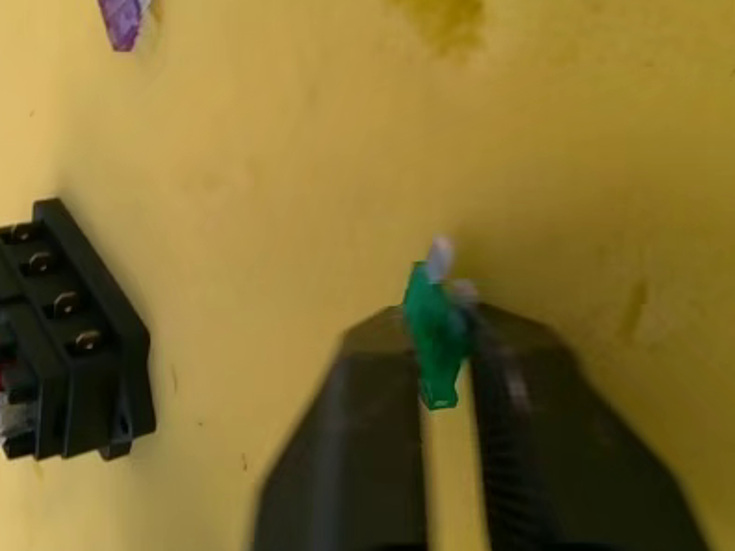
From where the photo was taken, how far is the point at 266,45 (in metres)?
0.126

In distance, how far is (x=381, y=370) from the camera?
0.080 m

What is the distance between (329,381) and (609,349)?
3.4 centimetres

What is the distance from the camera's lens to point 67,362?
183 mm

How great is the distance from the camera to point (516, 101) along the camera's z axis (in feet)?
0.295

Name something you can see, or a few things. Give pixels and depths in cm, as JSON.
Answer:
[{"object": "green fuse", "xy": [431, 331], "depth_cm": 10.0}]

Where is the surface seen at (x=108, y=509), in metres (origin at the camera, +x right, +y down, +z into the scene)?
(-0.083, 0.075, 0.234)

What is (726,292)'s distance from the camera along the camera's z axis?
0.075 m

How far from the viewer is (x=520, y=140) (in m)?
0.091

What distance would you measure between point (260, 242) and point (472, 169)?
0.180 feet

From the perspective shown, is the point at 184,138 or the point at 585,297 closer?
the point at 585,297

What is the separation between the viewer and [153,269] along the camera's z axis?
176 mm

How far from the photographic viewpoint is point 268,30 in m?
0.123

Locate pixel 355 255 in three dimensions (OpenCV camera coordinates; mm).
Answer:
(-2, -3, 118)

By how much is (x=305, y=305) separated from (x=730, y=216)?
76 mm

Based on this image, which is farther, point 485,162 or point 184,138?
point 184,138

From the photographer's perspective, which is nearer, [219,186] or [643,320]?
[643,320]

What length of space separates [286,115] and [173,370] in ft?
0.271
